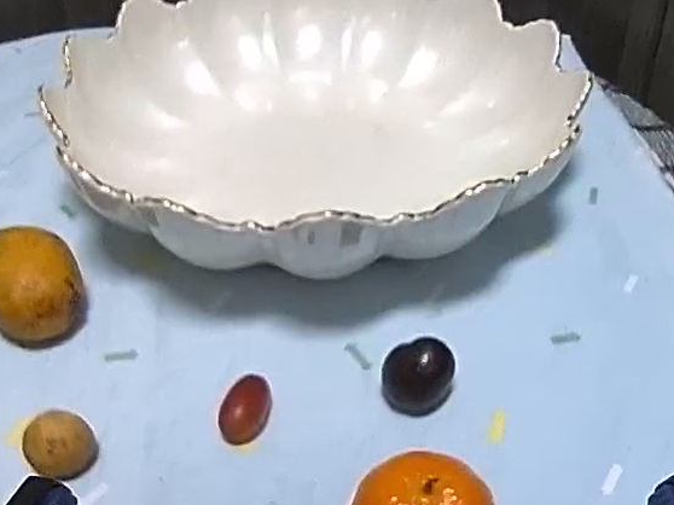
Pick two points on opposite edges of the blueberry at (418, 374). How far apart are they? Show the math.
Actual size ≈ 2.9 cm
Edge pixels: (418, 338), (418, 414)
Apparent size = 414 - 338 = 76 px
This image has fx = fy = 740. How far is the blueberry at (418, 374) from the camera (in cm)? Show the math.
Depth = focal length × actual size / apparent size = 740 × 2.9 / 76 = 28.2 cm
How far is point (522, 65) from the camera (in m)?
0.41
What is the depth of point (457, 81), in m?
0.45
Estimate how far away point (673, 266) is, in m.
0.34
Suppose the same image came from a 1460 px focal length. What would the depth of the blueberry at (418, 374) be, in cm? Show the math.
Depth = focal length × actual size / apparent size = 1460 × 2.9 / 76 = 55.7 cm
